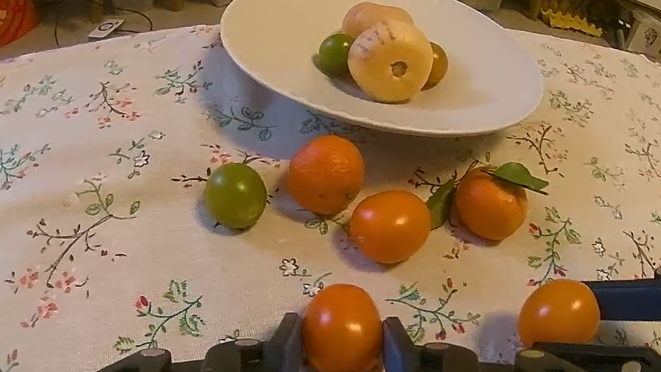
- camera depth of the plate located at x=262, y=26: 261 mm
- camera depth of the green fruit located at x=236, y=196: 187 mm
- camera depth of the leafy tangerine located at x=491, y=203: 202 mm
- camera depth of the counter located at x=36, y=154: 202 mm
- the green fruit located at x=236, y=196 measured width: 29 mm
